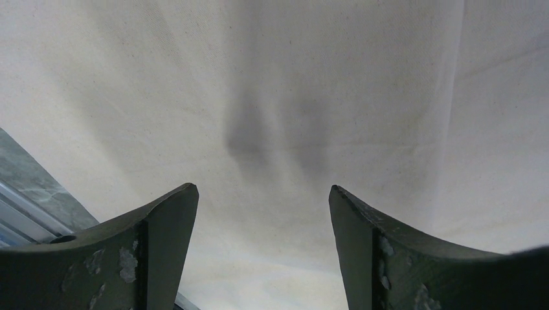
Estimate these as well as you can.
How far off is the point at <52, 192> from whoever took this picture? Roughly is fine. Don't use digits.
Twenty-one centimetres.
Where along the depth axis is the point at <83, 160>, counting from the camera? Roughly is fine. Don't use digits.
Nineteen centimetres.
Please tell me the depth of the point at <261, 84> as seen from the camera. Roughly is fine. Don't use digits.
Fifteen centimetres.
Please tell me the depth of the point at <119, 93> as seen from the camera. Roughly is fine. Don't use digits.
Sixteen centimetres.
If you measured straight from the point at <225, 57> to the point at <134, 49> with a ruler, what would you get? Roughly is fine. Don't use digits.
Five centimetres.
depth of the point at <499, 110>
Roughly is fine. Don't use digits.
Sixteen centimetres.
